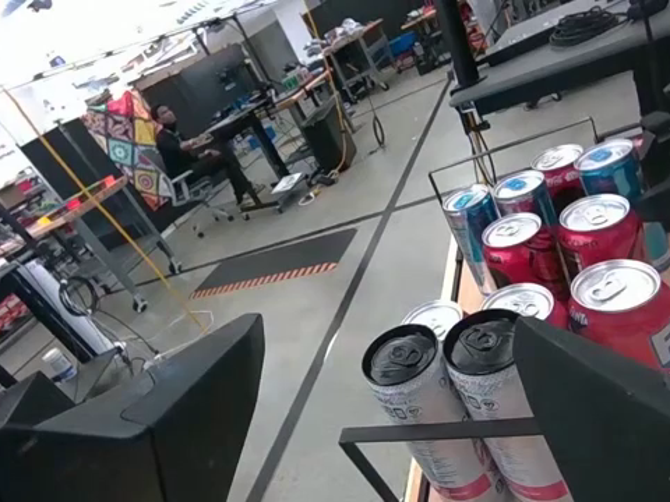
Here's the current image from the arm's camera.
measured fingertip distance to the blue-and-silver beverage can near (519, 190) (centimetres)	39.0
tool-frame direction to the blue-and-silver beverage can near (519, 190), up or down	down
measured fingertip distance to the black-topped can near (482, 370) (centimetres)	16.8
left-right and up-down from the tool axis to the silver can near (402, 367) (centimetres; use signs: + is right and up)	2.4, -11.2
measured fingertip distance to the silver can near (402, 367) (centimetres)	19.0
